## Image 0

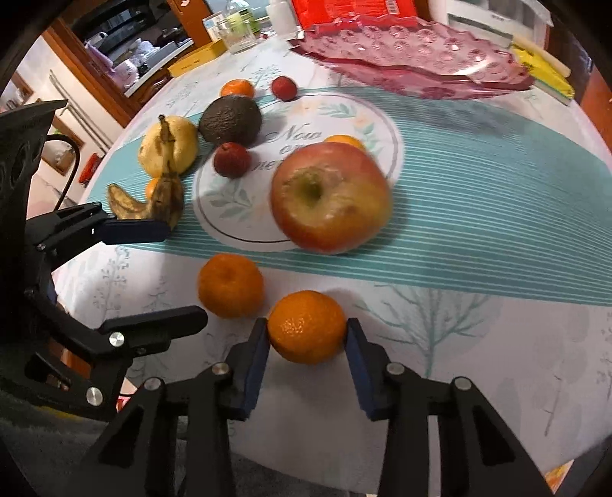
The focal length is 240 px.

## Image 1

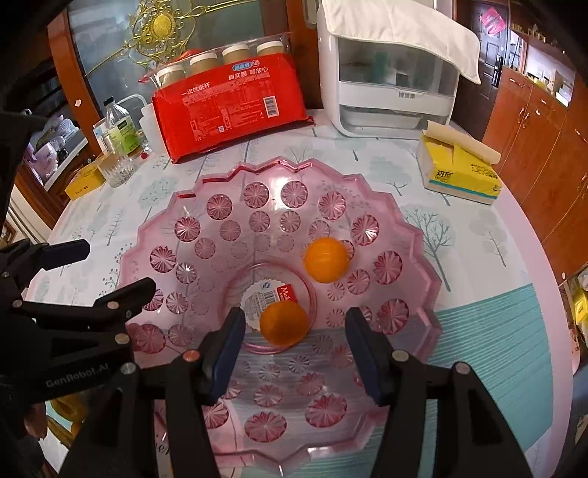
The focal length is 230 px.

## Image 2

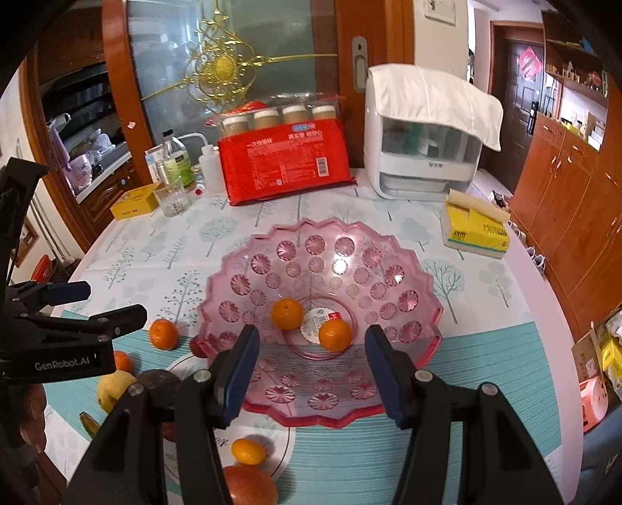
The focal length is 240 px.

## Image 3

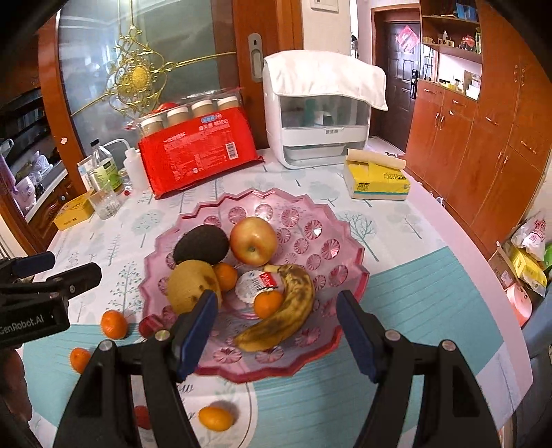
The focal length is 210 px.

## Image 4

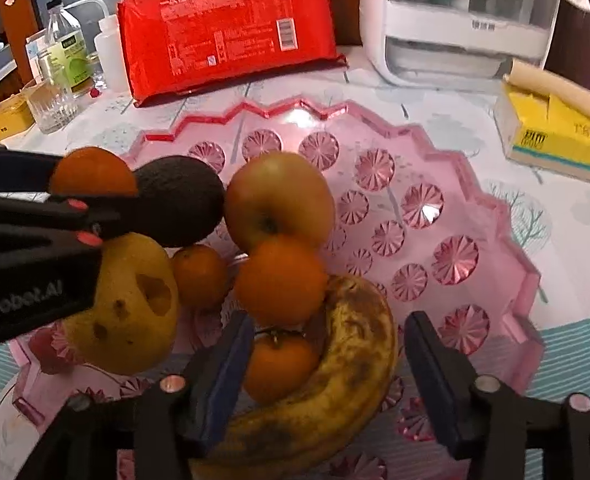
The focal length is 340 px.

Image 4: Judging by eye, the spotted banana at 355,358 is 0.135 m from the camera.
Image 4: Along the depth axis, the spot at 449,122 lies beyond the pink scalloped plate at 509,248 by 0.188 m.
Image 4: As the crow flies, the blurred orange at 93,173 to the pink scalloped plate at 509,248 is 0.197 m.
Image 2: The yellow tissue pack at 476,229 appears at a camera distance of 0.345 m.
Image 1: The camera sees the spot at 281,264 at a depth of 0.235 m.
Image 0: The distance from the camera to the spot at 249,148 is 0.207 m.
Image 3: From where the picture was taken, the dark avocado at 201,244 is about 0.255 m away.
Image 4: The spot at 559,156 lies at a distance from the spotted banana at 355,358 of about 0.296 m.
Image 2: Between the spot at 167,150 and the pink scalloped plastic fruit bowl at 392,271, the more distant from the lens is the spot at 167,150.
